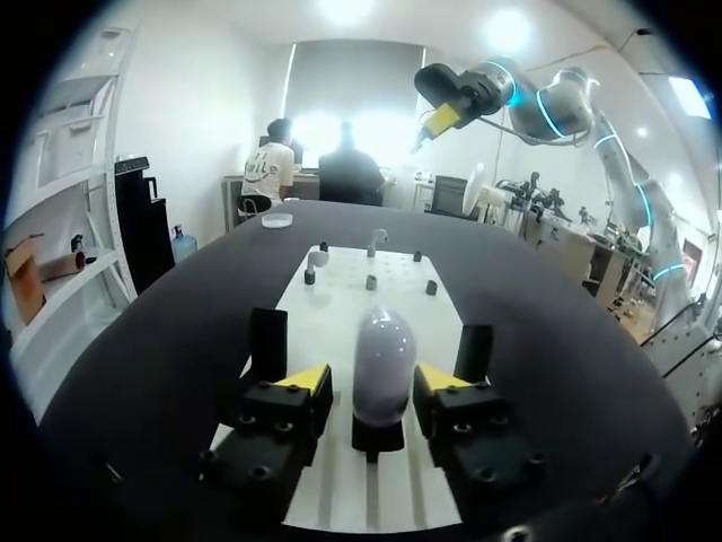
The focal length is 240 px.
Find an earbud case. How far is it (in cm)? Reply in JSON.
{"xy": [381, 349], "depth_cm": 8.3}
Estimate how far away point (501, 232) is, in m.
0.596
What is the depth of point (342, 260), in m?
0.282
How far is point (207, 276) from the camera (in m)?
0.228
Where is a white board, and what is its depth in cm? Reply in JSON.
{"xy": [396, 296], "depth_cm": 22.2}
